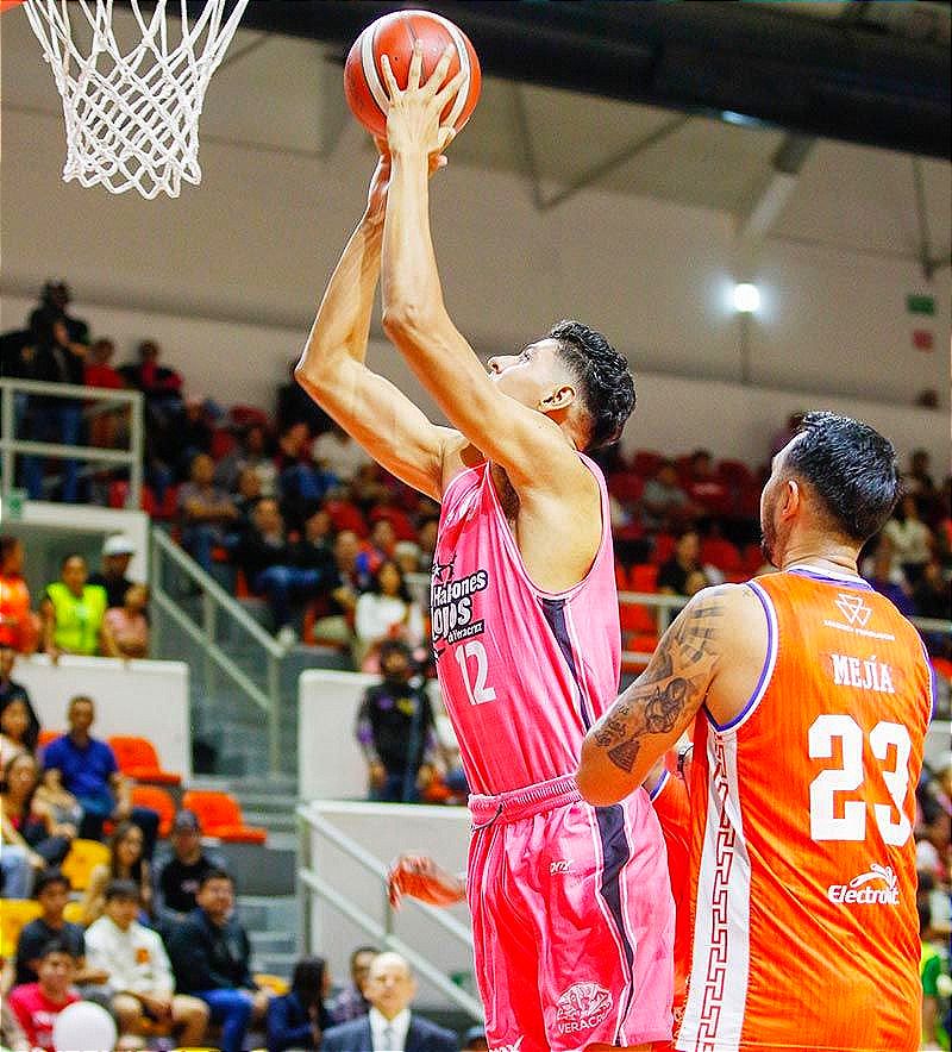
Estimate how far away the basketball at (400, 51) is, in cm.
398.6
